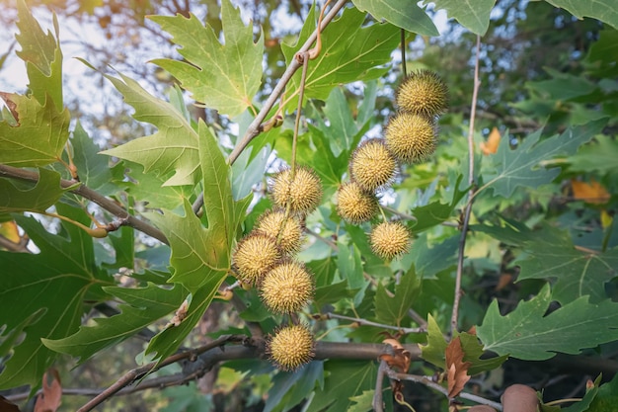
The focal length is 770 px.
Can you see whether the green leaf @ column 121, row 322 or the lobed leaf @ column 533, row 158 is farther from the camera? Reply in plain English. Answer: It's the lobed leaf.
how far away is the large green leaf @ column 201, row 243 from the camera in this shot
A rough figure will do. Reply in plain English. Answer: 37 cm.
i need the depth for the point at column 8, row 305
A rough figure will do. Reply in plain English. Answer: Depth: 45 cm.
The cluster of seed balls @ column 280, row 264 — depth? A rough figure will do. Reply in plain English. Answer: 41 cm, roughly.
